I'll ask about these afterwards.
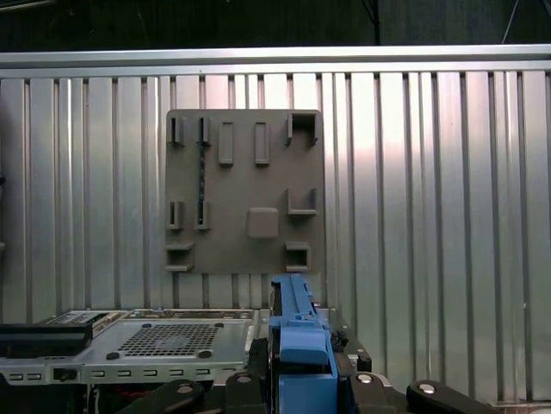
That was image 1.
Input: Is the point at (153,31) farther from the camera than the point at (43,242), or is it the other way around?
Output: The point at (153,31)
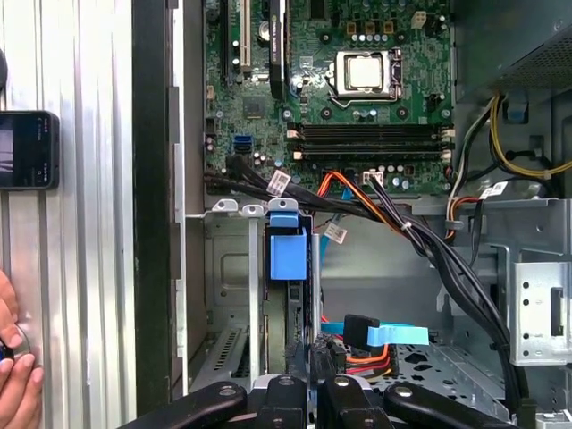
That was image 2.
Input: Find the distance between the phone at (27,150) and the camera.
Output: Roughly 0.351 m
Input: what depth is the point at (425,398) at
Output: Roughly 0.104 m
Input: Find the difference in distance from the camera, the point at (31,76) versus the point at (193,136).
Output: Roughly 0.054 m
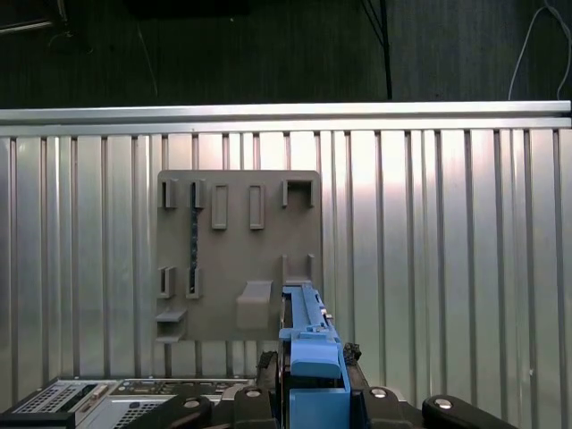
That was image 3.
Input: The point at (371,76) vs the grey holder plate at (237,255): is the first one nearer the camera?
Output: No
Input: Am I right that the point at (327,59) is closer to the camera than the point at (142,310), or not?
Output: No
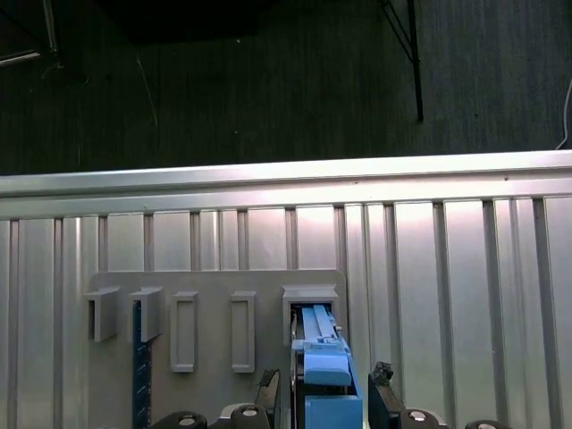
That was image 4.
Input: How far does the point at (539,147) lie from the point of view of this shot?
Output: Roughly 1.069 m
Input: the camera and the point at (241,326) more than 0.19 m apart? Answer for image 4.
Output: Yes
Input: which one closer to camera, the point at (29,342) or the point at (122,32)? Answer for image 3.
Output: The point at (29,342)
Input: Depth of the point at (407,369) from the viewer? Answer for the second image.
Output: Roughly 0.297 m
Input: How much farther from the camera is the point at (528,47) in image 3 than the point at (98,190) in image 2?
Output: 0.912 m
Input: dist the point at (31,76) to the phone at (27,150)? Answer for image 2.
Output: Roughly 0.080 m
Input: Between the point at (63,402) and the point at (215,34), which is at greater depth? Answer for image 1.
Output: The point at (215,34)
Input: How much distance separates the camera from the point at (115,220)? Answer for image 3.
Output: Roughly 0.452 m
